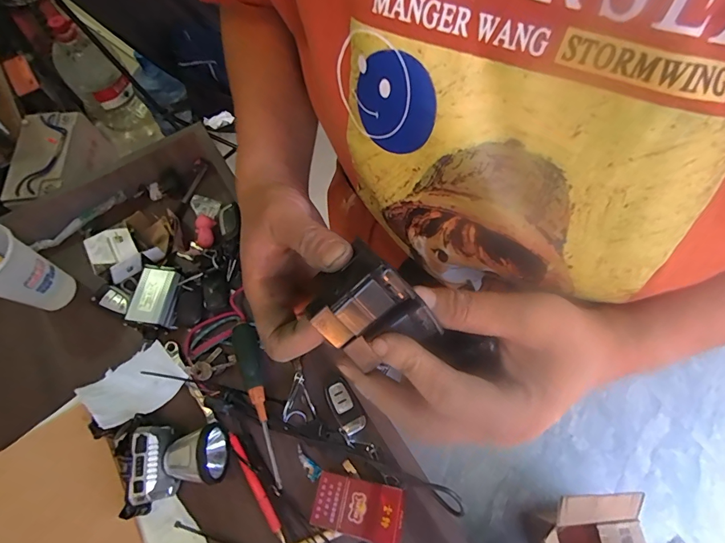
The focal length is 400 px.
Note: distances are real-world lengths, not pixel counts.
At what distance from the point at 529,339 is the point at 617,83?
4.66 inches

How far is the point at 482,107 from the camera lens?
0.184 metres

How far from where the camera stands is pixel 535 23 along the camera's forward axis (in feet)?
0.524

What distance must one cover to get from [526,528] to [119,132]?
2.148m

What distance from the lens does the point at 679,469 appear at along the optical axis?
116.7 cm

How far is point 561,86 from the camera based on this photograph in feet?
0.554

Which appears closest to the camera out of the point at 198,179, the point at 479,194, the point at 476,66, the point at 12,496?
the point at 476,66

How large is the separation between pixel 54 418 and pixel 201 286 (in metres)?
0.241

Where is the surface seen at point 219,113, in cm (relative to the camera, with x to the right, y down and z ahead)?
(-44.7, -49.3, 123.7)

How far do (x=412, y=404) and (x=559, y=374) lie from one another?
7.5cm

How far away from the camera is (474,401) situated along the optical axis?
0.181m

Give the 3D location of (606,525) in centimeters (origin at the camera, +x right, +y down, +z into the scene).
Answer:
(56.4, 58.8, 91.8)

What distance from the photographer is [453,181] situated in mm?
211

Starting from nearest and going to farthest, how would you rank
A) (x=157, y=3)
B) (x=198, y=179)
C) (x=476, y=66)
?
(x=476, y=66), (x=198, y=179), (x=157, y=3)

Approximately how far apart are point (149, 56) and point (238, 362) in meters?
1.285

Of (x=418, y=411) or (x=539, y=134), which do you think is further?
(x=418, y=411)

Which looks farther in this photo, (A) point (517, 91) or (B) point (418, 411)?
(B) point (418, 411)

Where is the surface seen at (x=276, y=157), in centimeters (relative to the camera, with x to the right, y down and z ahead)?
(-6.3, -8.4, 29.4)

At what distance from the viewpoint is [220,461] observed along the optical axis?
0.478 m

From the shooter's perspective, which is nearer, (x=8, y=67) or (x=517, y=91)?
(x=517, y=91)

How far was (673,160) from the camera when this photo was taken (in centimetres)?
16.7

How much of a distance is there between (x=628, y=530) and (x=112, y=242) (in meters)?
1.212

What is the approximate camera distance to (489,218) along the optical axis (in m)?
0.213
